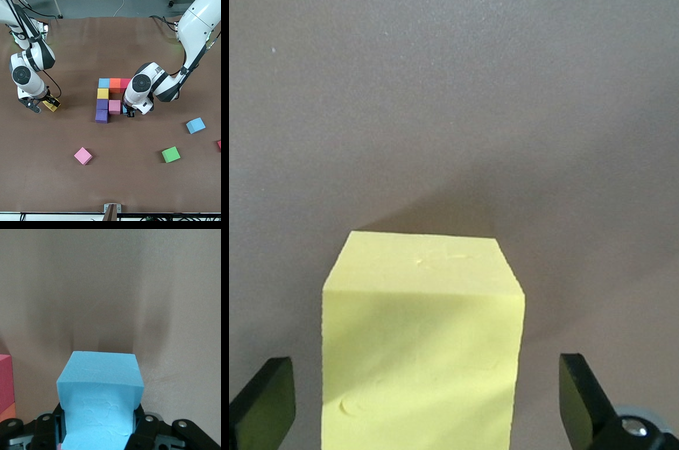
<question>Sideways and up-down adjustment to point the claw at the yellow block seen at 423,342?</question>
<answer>left: 0.0 centimeters, then up: 1.7 centimeters</answer>
